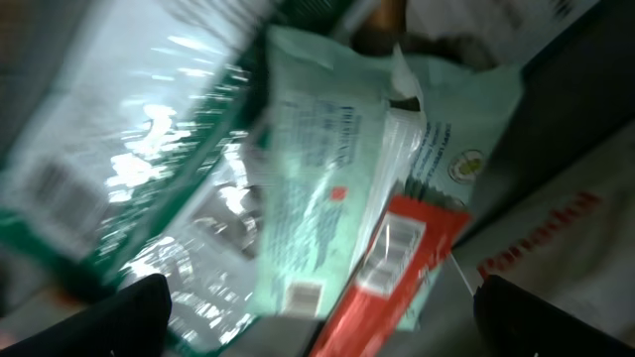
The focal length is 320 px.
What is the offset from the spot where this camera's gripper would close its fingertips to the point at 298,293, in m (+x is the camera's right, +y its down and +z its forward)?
(-0.009, 0.017, 0.048)

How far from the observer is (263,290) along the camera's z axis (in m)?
0.151

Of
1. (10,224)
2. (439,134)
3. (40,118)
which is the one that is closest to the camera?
(439,134)

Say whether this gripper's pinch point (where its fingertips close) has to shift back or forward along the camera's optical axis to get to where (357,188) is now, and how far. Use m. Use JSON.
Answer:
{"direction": "forward", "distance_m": 0.020}

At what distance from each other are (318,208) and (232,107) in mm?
51

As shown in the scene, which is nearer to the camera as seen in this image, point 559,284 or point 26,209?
point 559,284

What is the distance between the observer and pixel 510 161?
130mm

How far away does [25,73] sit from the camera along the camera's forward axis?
125 mm

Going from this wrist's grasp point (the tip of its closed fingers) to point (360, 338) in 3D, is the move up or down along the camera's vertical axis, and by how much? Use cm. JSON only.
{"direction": "down", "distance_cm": 3.6}

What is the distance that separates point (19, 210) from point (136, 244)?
0.189 feet

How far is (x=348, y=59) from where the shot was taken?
0.360 feet

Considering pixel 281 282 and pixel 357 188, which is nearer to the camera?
pixel 357 188

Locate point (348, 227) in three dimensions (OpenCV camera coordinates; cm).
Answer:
(1.1, 1.8, 12.2)

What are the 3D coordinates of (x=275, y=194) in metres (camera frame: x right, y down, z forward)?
(-0.017, 0.006, 0.127)

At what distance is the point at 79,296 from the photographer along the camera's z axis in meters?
0.163

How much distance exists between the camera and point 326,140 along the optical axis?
11.0 cm

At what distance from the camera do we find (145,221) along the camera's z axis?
14.7 cm

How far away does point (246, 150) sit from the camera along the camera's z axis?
130 mm

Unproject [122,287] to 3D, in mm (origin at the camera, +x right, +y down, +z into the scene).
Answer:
(-100, 55, 162)

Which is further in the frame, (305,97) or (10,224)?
(10,224)

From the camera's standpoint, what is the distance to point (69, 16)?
11.8 cm

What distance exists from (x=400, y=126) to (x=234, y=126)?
0.064m

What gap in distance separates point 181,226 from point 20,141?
3.03 inches

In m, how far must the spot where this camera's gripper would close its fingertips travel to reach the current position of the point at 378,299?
0.044

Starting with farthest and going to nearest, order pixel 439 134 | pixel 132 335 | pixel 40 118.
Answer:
1. pixel 40 118
2. pixel 439 134
3. pixel 132 335

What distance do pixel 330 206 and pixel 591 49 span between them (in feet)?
0.354

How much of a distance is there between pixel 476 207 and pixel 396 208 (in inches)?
1.91
